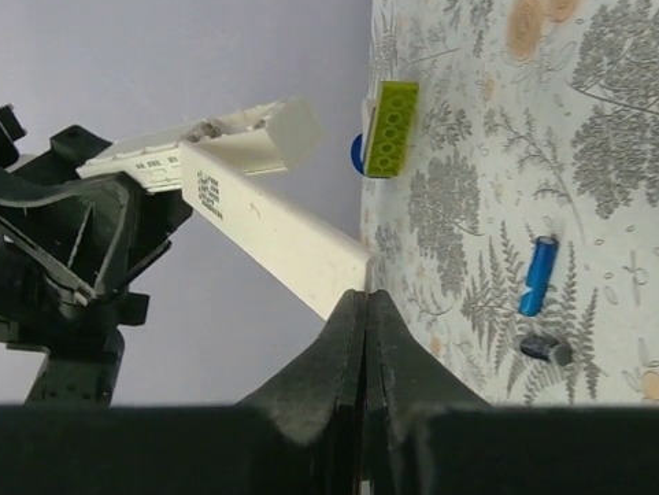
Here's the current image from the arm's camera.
What's the depth to the yellow-green bar at [389, 129], in inches? Round it.
about 20 inches

70 inches — is the point at [293, 187] closer than that to the camera?
yes

What's the length of the vector from the point at [293, 187] to the point at [229, 148], in inches? Round it.
about 22 inches

How far is the point at [381, 2] from me, looking through this camera, in inches? Round it.
about 24 inches

Of the point at [66, 155] and the point at [229, 148], which one is farther from the camera?
the point at [66, 155]

